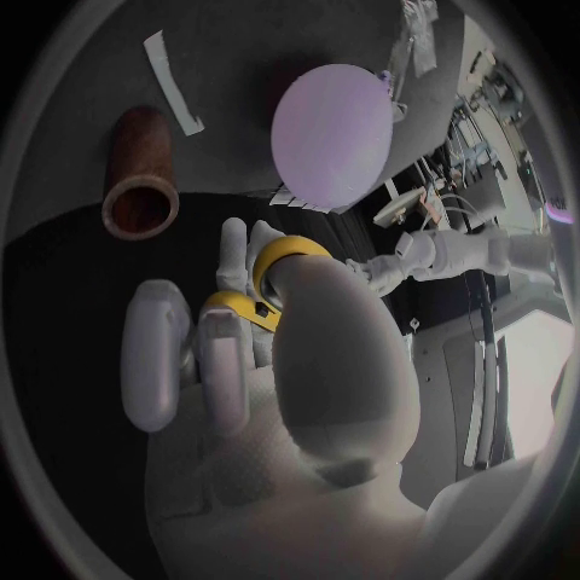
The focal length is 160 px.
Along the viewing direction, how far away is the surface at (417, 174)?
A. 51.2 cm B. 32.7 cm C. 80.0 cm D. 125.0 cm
D
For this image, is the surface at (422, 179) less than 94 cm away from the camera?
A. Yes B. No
B
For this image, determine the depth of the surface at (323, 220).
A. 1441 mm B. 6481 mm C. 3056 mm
A
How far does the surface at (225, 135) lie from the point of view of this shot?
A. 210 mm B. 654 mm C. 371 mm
A
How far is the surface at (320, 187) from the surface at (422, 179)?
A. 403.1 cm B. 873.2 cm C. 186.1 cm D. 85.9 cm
C
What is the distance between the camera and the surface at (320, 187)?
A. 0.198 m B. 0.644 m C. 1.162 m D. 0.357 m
A
